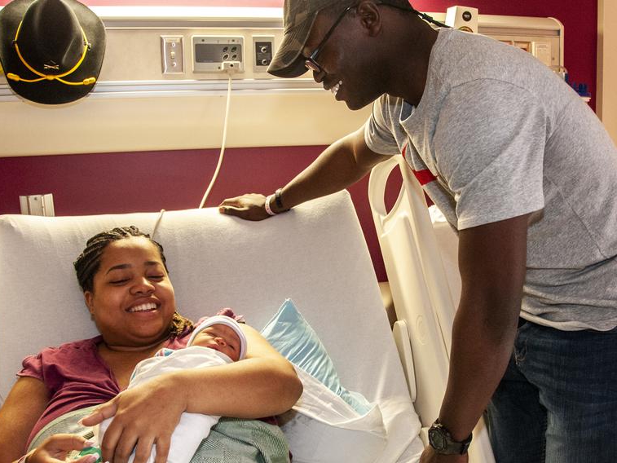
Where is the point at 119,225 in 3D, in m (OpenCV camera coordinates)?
(-0.57, -0.02, 2.08)

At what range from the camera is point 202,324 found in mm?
1677

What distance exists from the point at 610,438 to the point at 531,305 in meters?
0.30

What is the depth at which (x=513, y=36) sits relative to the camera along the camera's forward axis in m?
2.84

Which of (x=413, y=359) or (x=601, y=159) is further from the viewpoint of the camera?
(x=413, y=359)

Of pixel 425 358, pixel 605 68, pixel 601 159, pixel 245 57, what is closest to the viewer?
pixel 601 159

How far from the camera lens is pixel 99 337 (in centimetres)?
186

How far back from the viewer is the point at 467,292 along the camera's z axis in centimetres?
118

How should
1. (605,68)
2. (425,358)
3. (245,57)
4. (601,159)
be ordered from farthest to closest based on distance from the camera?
(605,68)
(245,57)
(425,358)
(601,159)

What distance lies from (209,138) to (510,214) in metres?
1.62

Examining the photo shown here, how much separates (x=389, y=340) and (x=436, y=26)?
0.97 m

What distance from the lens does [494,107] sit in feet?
3.76

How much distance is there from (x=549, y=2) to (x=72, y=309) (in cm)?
237

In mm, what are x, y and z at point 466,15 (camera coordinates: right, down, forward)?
(584, -800, 2562)

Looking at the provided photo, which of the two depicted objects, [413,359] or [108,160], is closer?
[413,359]

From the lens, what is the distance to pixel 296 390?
160 cm

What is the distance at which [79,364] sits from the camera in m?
1.68

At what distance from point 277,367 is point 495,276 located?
63cm

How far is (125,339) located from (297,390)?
49 cm

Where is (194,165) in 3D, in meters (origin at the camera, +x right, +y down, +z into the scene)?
(-0.43, -0.25, 2.61)

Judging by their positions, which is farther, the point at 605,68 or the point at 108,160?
the point at 605,68

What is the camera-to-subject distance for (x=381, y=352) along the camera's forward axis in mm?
2062

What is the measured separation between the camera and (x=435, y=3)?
2.84 meters
